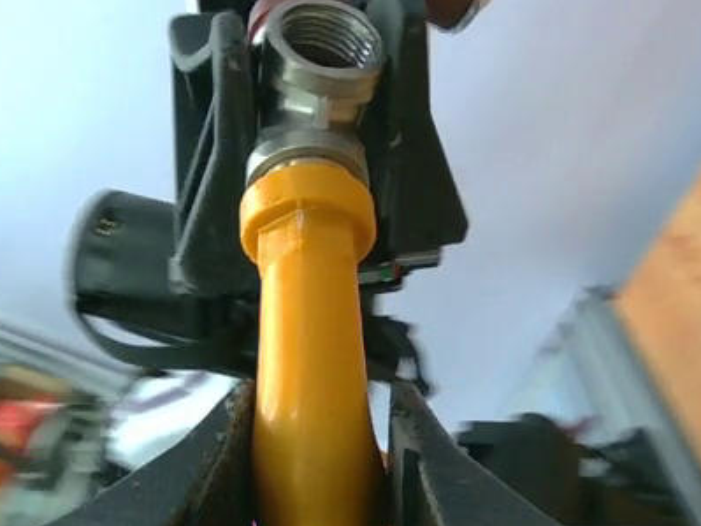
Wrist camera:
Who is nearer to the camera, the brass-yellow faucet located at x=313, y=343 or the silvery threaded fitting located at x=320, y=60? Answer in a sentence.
The brass-yellow faucet is the nearer one.
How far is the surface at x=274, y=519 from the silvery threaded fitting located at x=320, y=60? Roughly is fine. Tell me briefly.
Looks like 103 mm.
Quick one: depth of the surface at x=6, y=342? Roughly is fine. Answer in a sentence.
The surface at x=6, y=342 sits about 766 mm away.
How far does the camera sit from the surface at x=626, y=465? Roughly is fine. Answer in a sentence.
I'd estimate 549 mm.
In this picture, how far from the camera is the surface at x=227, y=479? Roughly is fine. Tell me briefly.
Looks like 105 mm.
